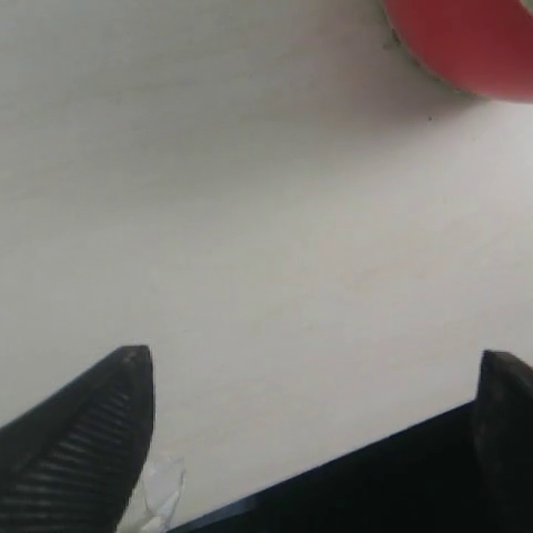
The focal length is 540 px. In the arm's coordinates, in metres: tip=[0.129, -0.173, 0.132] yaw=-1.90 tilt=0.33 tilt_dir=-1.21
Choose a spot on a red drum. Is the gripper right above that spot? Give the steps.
Red drum: pixel (520, 50)
Spot straight below the gripper: (243, 264)
Gap right in the image ≈ 0.085 m
Gap up in the image ≈ 0.085 m
Image right, in the arm's axes = (cos(yaw), sin(yaw)) = (cos(-1.90), sin(-1.90)) = (-0.323, -0.946)
Image up, in the arm's axes = (-sin(yaw), cos(yaw)) = (0.946, -0.323)
Move = gap right * image right + gap up * image up = 0.085 * (-0.323, -0.946) + 0.085 * (0.946, -0.323) = (0.053, -0.108) m
New position = tip + move = (0.129, -0.173) + (0.053, -0.108) = (0.182, -0.281) m
Length of the move = sqrt(0.053^2 + (-0.108)^2) = 0.120 m
Lined up (within 0.02 m)? 0.120 >= 0.02, so no
